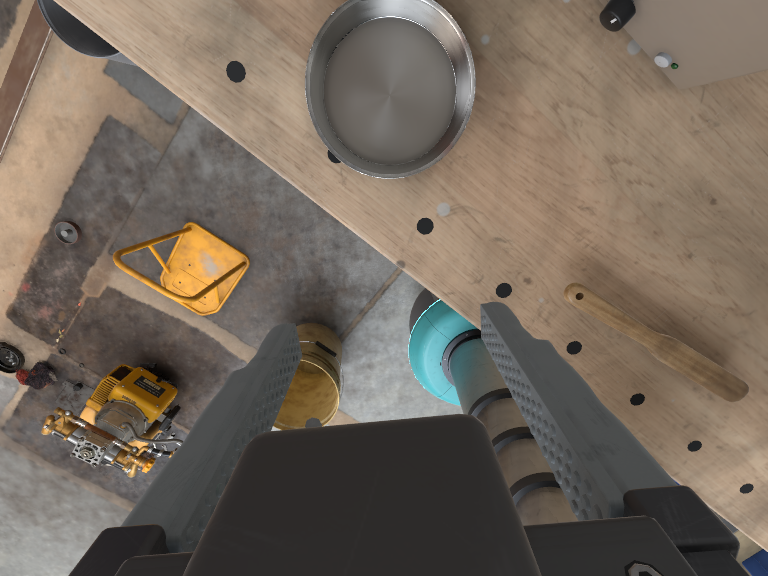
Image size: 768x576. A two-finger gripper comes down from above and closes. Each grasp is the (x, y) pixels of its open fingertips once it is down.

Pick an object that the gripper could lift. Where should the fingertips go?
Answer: [[630, 351], [660, 318]]

